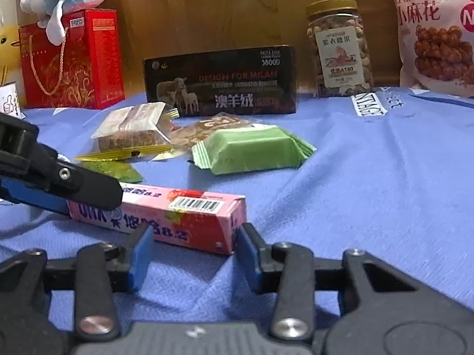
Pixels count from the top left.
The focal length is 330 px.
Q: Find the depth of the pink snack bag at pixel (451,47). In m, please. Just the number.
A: 0.342
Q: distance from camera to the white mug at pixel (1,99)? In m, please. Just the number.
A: 0.529
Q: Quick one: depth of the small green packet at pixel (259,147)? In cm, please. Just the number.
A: 23.9
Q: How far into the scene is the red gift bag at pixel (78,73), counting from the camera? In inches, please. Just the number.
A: 23.5
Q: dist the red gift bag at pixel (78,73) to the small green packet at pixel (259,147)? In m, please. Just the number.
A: 0.474
